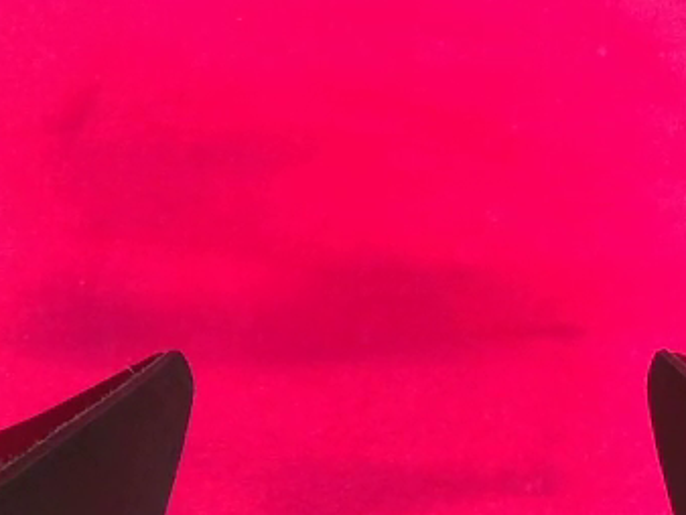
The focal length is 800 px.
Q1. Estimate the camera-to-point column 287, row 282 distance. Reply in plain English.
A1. Point column 287, row 282 lies at roughly 17.7 cm from the camera.

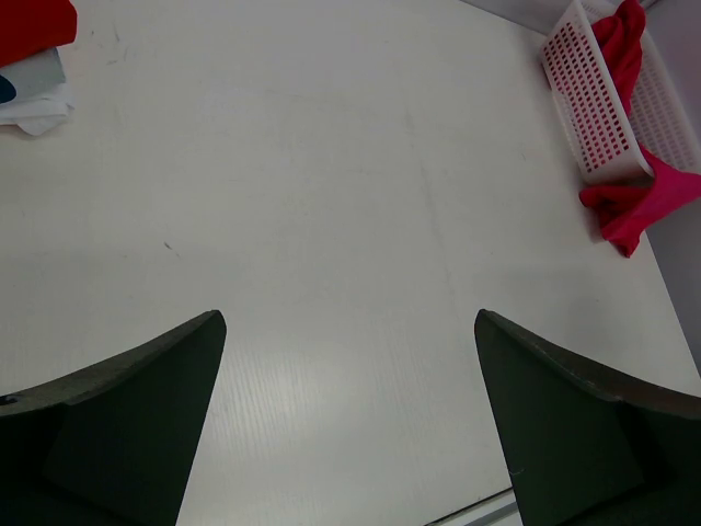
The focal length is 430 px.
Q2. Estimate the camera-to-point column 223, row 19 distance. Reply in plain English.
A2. Point column 223, row 19 lies at roughly 45.1 cm from the camera.

